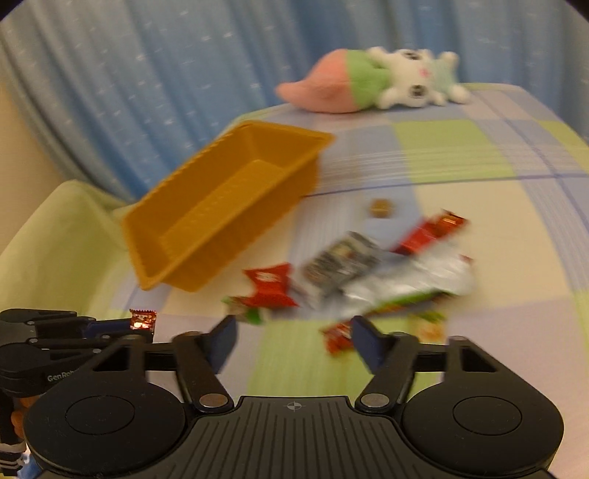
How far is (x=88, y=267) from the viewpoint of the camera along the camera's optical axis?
38.15 inches

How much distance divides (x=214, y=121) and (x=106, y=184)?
657 millimetres

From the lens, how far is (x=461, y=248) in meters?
0.227

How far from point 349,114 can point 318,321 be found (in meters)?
0.423

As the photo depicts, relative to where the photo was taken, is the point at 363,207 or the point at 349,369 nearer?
the point at 349,369

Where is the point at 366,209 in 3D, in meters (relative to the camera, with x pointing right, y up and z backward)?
(0.082, 0.052, -0.302)

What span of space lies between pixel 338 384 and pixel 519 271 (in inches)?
7.47

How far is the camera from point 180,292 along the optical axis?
0.311 meters

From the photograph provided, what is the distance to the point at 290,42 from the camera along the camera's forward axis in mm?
570

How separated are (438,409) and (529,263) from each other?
234 mm

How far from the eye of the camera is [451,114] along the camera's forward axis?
15.11 inches

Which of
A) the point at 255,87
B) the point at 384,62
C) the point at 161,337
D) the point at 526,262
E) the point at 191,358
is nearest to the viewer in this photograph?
the point at 191,358

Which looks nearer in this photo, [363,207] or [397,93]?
[363,207]

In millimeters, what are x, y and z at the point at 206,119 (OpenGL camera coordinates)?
(-284, 443, -794)

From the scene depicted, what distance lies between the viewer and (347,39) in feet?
1.893

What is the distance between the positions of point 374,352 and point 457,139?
0.379 m

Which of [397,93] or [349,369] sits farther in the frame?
[397,93]

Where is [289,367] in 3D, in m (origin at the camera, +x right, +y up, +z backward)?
(-0.003, -0.092, -0.212)

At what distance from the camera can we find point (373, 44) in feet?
1.613

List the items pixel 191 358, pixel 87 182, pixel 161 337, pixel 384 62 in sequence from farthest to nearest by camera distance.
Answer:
pixel 87 182 → pixel 384 62 → pixel 161 337 → pixel 191 358

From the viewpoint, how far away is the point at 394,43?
48.9 centimetres

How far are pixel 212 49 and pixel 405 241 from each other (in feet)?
2.451

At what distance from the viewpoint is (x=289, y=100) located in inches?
21.23
